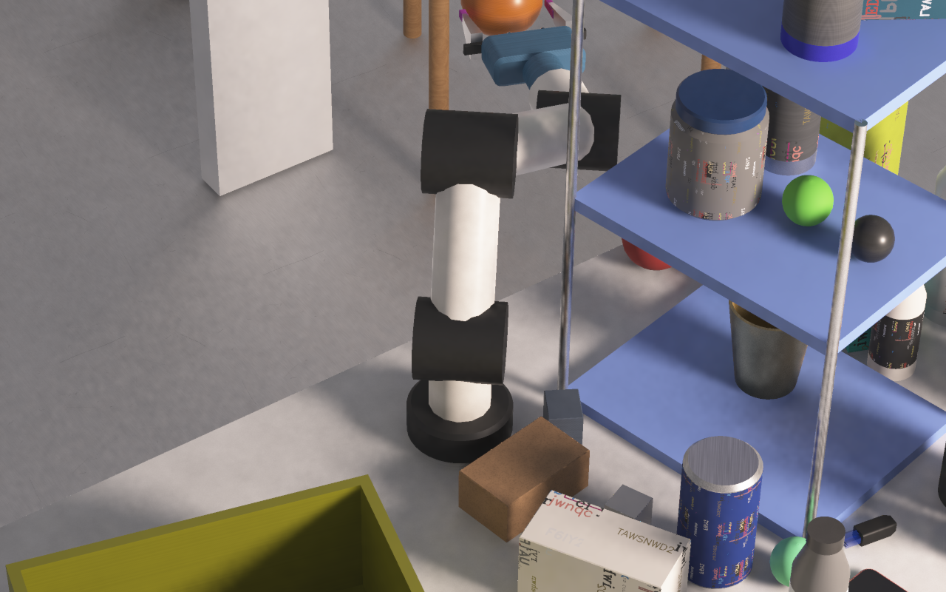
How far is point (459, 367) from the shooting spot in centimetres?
234.5

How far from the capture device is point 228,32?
12.129ft

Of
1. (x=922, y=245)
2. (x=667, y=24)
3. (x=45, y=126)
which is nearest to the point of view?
(x=667, y=24)

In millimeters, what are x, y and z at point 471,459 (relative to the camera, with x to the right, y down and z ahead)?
(-2, 143, 2403)

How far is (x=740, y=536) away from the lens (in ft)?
7.409

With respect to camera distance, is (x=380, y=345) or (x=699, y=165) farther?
(x=380, y=345)

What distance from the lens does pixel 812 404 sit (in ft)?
8.048

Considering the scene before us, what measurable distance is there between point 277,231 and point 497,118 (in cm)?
151.4

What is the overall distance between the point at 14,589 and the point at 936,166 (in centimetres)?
211.8

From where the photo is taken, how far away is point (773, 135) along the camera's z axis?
2321mm

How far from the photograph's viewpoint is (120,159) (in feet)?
12.889

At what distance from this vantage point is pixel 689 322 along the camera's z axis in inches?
99.83

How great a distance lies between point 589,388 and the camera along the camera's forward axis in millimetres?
2466

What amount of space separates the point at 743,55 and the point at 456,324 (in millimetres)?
391

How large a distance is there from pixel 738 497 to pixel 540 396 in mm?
304

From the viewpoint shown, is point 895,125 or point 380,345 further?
point 380,345

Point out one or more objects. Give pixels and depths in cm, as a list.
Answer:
- jar (717,145): 223.6 cm
- box (522,477): 233.4 cm

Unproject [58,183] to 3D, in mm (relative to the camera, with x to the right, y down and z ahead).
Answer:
(-589, -160, 3886)
